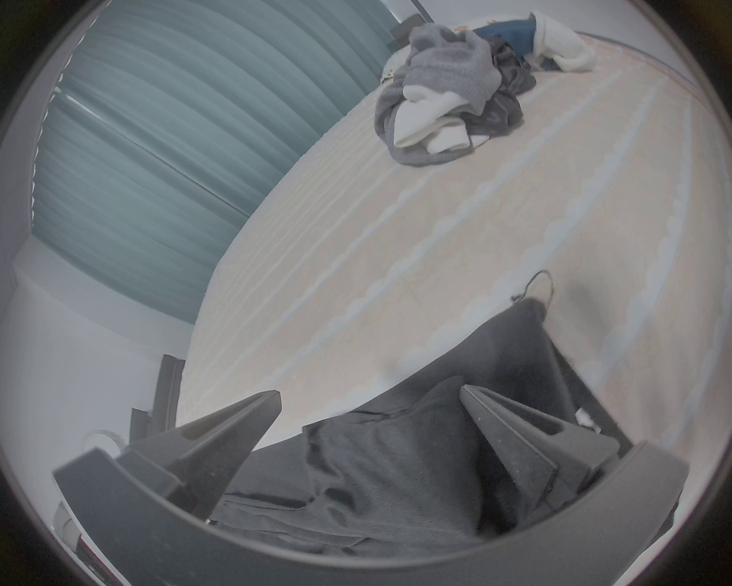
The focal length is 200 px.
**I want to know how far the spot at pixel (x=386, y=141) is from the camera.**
about 272 millimeters

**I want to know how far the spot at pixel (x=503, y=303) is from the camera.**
about 113 millimeters

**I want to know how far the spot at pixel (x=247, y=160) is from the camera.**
about 1041 millimeters

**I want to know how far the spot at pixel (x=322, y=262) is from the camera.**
about 264 millimeters

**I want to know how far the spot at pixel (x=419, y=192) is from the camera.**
about 203 millimeters

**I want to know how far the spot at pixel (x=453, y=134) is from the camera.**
about 168 millimeters

